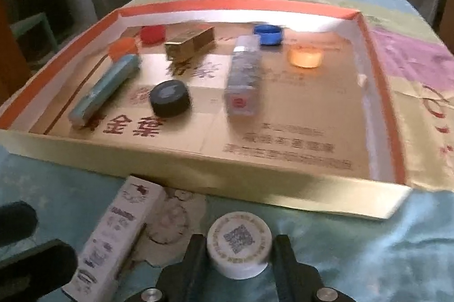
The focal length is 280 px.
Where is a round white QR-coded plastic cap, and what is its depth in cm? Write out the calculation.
Position in the image: (238, 239)
Opposite edges: (239, 211), (239, 279)
Size in pixels = 279 − 211 = 68 px
Actual size ≈ 3.1 cm
Depth = focal length × actual size / size in pixels = 280 × 3.1 / 68 = 12.8 cm
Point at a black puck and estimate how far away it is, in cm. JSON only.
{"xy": [169, 96], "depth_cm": 18.3}
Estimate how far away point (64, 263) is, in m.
0.08
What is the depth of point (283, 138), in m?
0.17
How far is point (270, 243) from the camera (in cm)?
11.6
